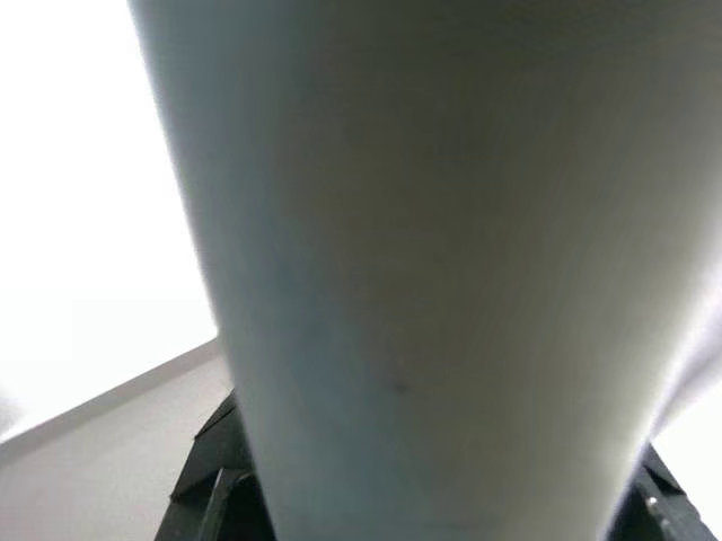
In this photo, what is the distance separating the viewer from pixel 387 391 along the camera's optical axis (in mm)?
124

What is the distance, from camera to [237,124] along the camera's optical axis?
6.9 centimetres

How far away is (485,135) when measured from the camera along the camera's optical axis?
0.358 ft

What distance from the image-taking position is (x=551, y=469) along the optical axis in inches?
3.05

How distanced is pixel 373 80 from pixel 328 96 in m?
0.01

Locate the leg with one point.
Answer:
[430, 248]

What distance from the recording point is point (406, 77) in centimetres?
10.3

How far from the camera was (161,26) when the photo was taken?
0.08 m

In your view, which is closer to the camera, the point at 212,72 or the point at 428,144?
the point at 212,72

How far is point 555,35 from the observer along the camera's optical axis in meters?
0.10

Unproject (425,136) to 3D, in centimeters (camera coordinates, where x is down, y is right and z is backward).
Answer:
(-3.0, 1.5, -10.9)

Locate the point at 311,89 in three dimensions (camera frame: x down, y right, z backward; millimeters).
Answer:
(-26, -8, -68)

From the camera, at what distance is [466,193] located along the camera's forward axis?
0.11 m

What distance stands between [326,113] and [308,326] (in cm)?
5.7

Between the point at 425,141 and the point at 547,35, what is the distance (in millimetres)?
36

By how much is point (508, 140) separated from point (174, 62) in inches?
2.97
